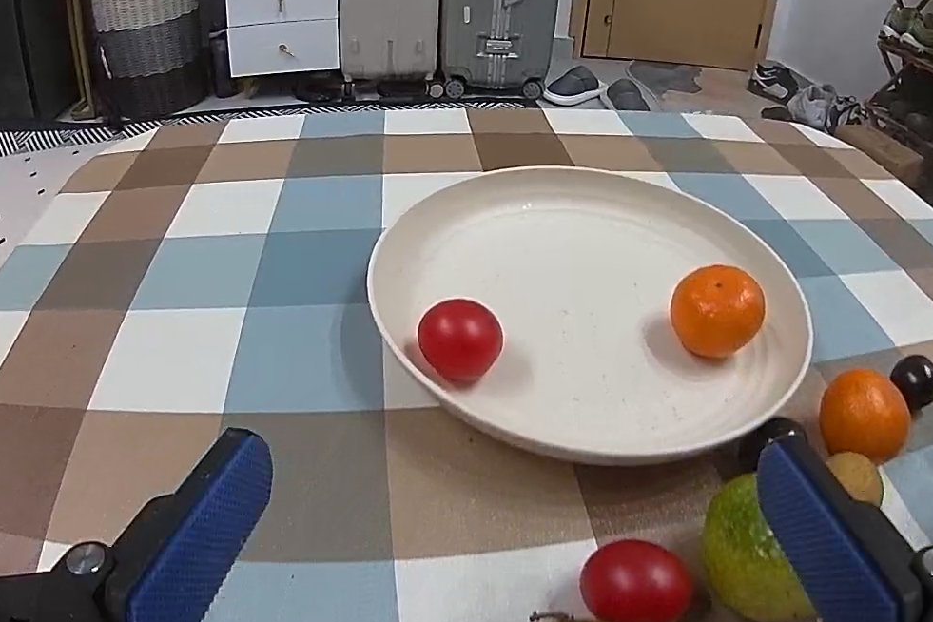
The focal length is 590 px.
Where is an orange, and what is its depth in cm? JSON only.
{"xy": [717, 310], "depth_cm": 25.5}
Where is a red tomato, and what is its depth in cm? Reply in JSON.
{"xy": [637, 585], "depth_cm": 15.6}
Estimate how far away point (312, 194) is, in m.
0.380
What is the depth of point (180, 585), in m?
0.068
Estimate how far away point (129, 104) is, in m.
1.689
